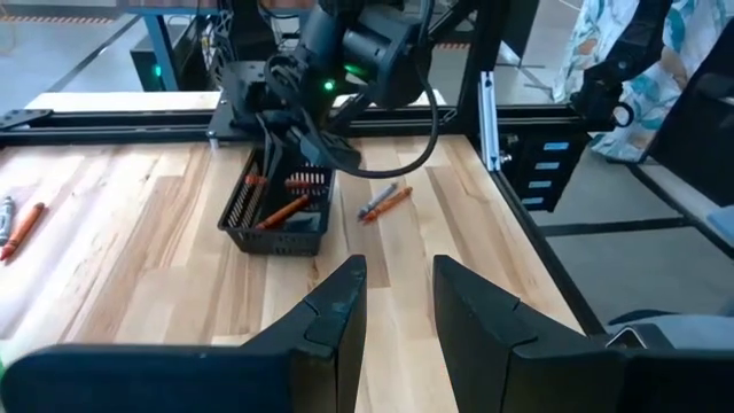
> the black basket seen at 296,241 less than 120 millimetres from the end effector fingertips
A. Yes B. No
B
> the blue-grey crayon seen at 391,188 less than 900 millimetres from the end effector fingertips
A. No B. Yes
B
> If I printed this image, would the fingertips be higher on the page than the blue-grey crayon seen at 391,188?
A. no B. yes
A
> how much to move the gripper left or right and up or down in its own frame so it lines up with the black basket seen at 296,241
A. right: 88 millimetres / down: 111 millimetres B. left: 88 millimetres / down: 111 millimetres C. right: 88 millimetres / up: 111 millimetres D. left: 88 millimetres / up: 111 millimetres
B
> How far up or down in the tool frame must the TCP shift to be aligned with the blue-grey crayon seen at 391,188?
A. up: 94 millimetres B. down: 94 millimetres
B
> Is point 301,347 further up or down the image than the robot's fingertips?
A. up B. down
B
